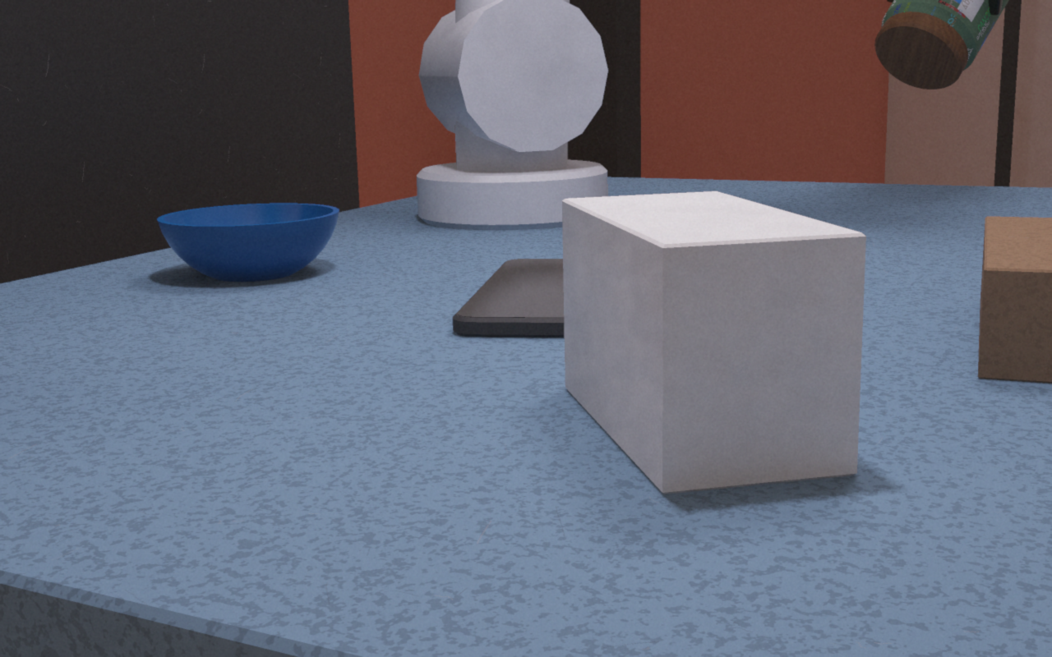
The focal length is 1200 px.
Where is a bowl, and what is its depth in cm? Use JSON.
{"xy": [251, 242], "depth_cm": 58.7}
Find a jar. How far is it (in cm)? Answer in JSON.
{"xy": [933, 39], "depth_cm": 87.0}
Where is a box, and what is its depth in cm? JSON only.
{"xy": [715, 337], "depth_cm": 29.7}
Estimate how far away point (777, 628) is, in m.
0.232
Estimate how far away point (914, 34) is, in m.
0.876
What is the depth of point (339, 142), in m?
1.198
